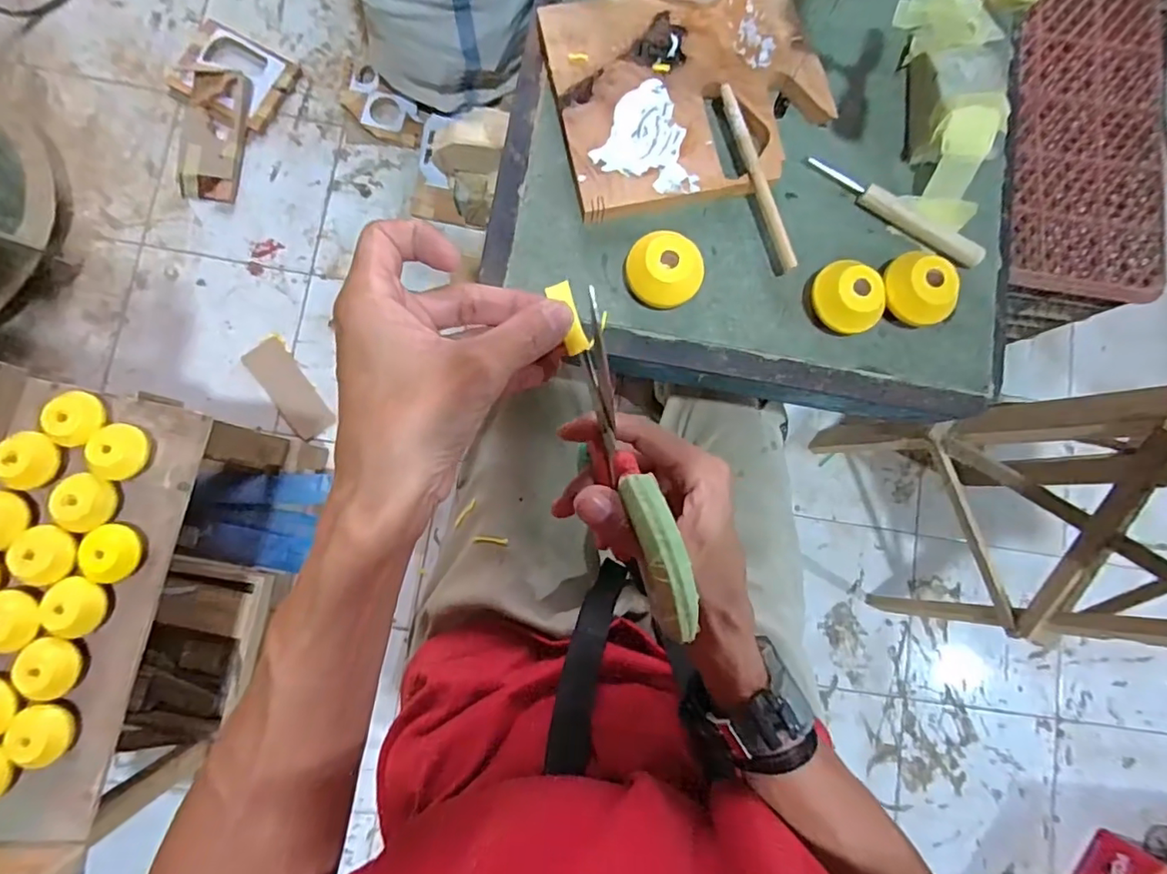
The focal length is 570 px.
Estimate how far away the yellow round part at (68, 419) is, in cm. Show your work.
Opposite edges: (50, 439), (95, 395)
Physical span across the view ≈ 5.5 cm
Span in pixels = √((95 − 50)² + (439 − 395)²) = 63 px
Distance = focal length × physical span ÷ span in pixels = 570 × 5.5 ÷ 63 = 49.8 cm
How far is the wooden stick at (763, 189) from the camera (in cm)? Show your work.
Opposite edges: (722, 84), (790, 270)
Physical span across the view ≈ 13.1 cm
Span in pixels = √((790 − 722)² + (270 − 84)²) = 198 px
Distance = focal length × physical span ÷ span in pixels = 570 × 13.1 ÷ 198 = 37.7 cm
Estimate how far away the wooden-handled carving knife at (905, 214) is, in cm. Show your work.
Opposite edges: (807, 158), (981, 262)
Physical span across the view ≈ 13.9 cm
Span in pixels = √((981 − 807)² + (262 − 158)²) = 203 px
Distance = focal length × physical span ÷ span in pixels = 570 × 13.9 ÷ 203 = 39.0 cm
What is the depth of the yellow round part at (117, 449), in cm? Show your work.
Opposite edges: (83, 450), (151, 450)
Physical span across the view ≈ 6.0 cm
Span in pixels = 151 − 83 = 68 px
Distance = focal length × physical span ÷ span in pixels = 570 × 6.0 ÷ 68 = 50.3 cm
